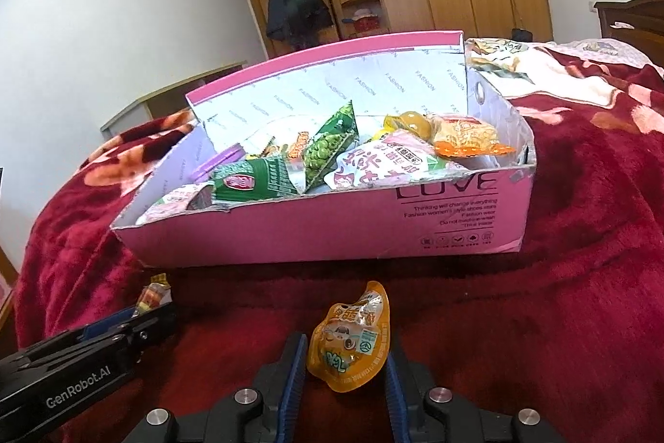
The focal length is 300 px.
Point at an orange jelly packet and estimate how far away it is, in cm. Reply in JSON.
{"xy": [350, 343], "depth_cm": 10.9}
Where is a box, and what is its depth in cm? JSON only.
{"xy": [477, 214], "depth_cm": 12.3}
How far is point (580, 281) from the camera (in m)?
0.10
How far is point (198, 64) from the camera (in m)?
1.80
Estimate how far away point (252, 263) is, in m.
0.18
